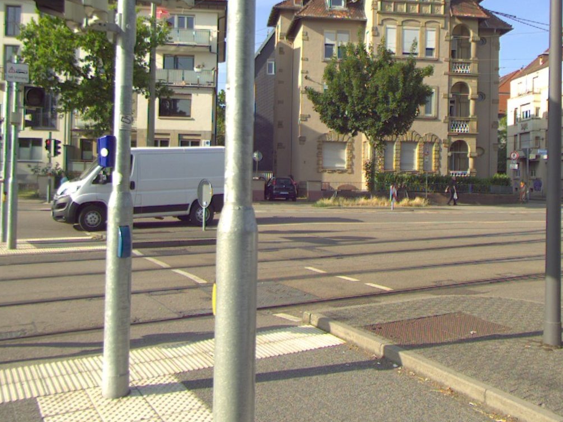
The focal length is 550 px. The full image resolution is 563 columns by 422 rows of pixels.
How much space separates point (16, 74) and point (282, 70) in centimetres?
3504

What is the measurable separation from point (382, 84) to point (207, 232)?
1918 centimetres

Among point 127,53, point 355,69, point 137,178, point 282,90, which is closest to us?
point 127,53

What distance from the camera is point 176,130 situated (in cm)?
3627

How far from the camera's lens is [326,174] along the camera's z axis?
130 feet

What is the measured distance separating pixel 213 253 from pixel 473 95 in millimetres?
35852

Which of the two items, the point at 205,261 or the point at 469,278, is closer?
the point at 469,278

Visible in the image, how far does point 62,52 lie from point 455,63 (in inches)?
1026

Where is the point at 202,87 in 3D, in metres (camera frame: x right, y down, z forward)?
(-5.23, -7.84, 36.23)

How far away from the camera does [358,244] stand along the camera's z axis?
37.4ft

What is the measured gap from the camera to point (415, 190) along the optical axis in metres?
34.1

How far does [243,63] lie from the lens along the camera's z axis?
2067mm

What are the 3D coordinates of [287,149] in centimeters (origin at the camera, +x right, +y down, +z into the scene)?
(42, -478, 4417)

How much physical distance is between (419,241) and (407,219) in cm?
564

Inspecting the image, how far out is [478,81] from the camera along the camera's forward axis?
4051cm

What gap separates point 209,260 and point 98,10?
6197 mm

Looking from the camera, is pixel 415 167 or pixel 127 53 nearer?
pixel 127 53

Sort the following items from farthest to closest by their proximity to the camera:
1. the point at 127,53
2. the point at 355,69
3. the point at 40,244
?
1. the point at 355,69
2. the point at 40,244
3. the point at 127,53

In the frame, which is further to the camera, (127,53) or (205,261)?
(205,261)

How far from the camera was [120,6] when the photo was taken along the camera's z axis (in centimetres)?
343

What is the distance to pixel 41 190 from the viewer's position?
104ft

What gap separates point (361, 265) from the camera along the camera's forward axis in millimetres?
8820

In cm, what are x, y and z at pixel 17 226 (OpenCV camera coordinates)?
(-680, 38, 1437)
